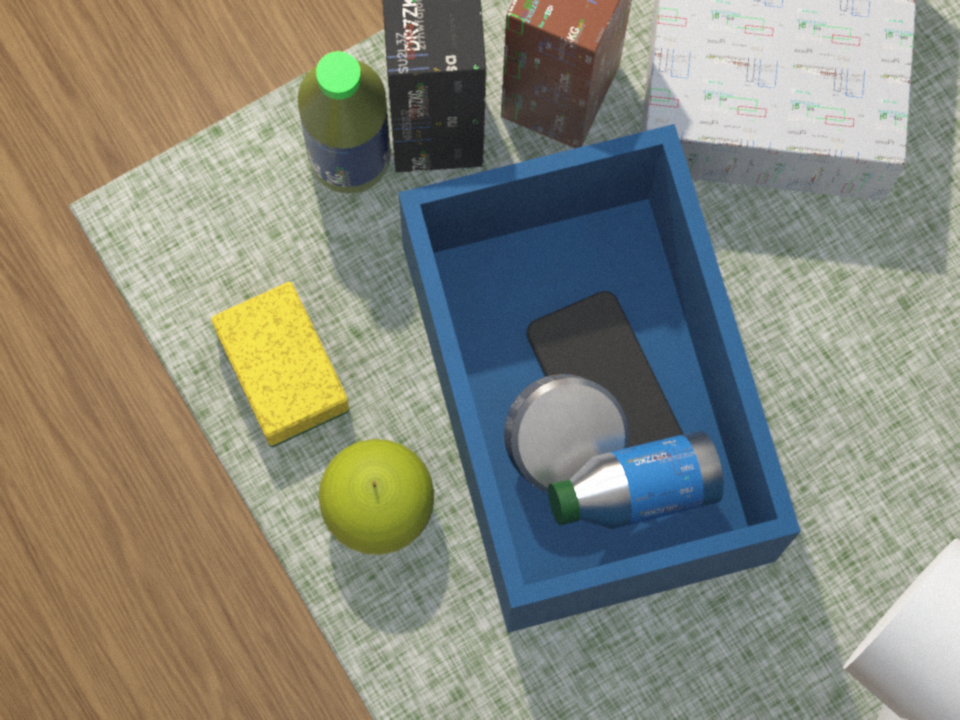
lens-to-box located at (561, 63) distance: 1.50 m
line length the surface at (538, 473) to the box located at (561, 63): 0.29 m
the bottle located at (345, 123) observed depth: 1.51 m
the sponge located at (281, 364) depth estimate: 1.55 m
